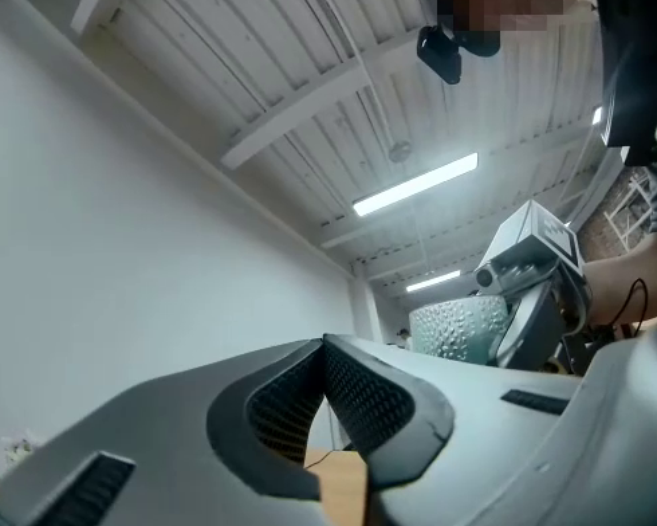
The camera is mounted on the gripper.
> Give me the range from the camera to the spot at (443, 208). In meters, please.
About 2.511 meters
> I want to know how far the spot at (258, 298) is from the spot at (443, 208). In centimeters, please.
About 255.2 centimeters
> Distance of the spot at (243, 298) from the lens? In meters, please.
About 1.431 meters
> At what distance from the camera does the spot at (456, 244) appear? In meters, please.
About 2.933 meters
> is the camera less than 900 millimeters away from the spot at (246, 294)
No
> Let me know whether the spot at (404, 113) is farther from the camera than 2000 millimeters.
No
